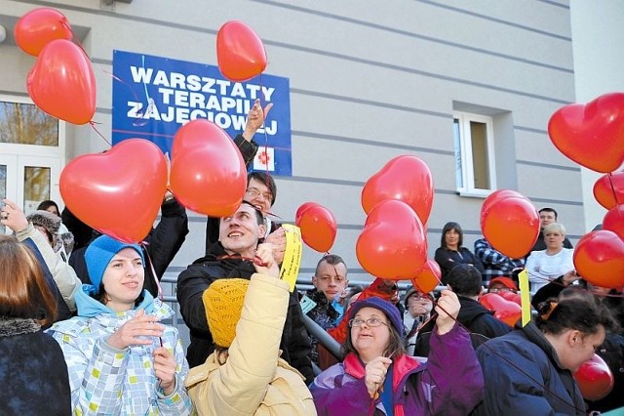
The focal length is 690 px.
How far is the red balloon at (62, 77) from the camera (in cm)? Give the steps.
Edge pixels: (63, 39), (63, 121)
Physical span ≈ 34.3 cm
Span in pixels = 121 - 39 = 82 px
Distance = focal length * physical span / span in pixels = 690 * 34.3 / 82 = 288.6 cm
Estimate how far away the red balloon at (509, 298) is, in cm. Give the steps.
Edge pixels: (494, 293), (520, 303)
Physical span ≈ 19.1 cm
Span in pixels = sqrt((520 - 494)^2 + (303 - 293)^2) = 28 px
Distance = focal length * physical span / span in pixels = 690 * 19.1 / 28 = 470.7 cm
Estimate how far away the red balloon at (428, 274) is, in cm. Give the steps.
Edge pixels: (438, 264), (417, 290)
Physical span ≈ 16.2 cm
Span in pixels = sqrt((438 - 417)^2 + (290 - 264)^2) = 33 px
Distance = focal length * physical span / span in pixels = 690 * 16.2 / 33 = 338.7 cm
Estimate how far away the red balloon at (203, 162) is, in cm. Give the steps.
Edge pixels: (206, 120), (206, 216)
Physical span ≈ 34.2 cm
Span in pixels = 216 - 120 = 96 px
Distance = focal length * physical span / span in pixels = 690 * 34.2 / 96 = 245.8 cm
